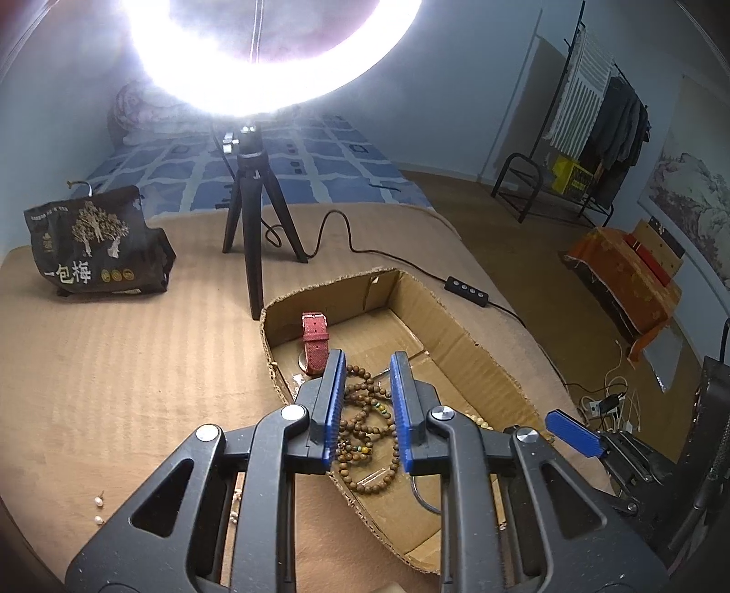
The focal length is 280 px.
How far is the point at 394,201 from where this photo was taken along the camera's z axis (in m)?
0.600

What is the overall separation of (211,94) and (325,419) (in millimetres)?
262

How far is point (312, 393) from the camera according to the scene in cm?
9.1

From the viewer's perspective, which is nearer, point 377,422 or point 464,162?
point 377,422

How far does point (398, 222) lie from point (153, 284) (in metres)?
0.422

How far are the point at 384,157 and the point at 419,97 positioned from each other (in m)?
0.922

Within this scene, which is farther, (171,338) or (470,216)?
(470,216)

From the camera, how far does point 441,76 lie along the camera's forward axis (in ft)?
4.227

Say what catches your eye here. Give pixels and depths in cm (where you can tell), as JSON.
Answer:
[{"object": "red-strapped watch", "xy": [316, 340], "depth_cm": 22.6}, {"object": "long brown wooden bead string", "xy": [365, 438]}, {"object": "shallow cardboard box", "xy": [461, 347], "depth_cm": 27.2}, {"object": "black tripod", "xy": [249, 228], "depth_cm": 26.9}, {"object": "dark snack bag", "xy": [96, 242]}]

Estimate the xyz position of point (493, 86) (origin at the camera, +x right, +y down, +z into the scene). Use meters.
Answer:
(0.851, -1.343, 1.377)

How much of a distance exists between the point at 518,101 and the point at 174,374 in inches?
90.59

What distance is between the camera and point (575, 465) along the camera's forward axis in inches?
8.71

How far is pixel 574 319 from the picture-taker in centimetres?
100.3

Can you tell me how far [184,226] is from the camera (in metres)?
0.387

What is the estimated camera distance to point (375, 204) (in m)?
0.551

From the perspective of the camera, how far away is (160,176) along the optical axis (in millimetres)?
511

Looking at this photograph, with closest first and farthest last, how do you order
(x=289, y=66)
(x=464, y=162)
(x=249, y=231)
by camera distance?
(x=289, y=66), (x=249, y=231), (x=464, y=162)

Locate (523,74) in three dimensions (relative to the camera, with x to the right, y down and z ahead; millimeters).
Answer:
(1108, -1504, 1305)
